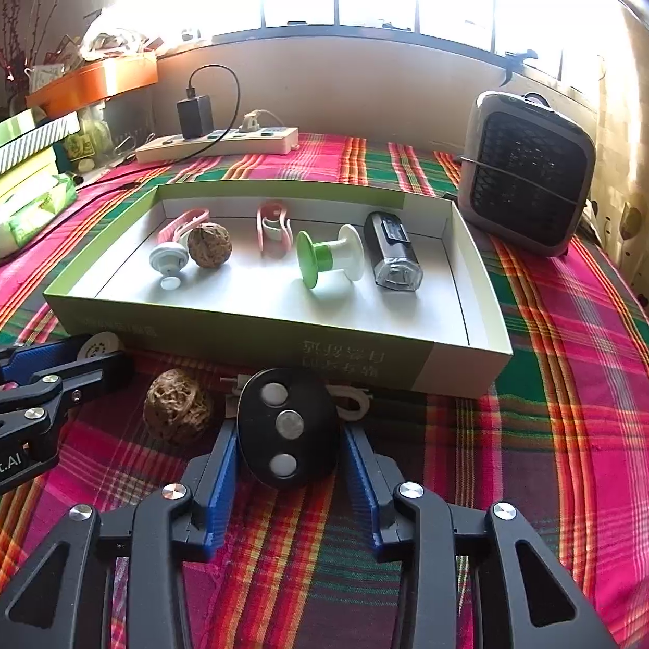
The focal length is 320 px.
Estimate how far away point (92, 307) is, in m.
0.141
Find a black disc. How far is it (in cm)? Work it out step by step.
Position in the image: (289, 424)
Edges: (284, 368), (292, 487)
Size in the image = sqrt((292 - 284)**2 + (487 - 368)**2) = 119 px
True size ~ 4.5 cm
Depth = focal length * true size / size in the image = 320 * 4.5 / 119 = 12.1 cm
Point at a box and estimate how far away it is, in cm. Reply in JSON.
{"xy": [416, 349], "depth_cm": 11.6}
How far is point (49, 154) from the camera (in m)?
0.342
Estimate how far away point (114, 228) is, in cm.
19.5
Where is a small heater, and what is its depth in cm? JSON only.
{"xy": [526, 161], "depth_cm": 16.6}
